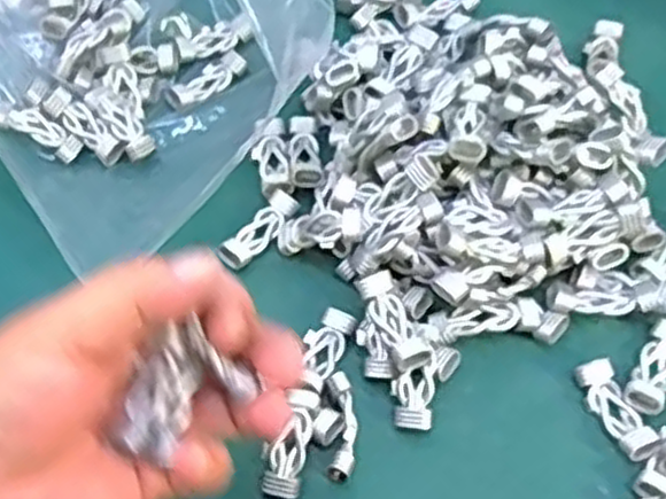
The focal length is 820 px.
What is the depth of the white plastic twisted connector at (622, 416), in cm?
34.2
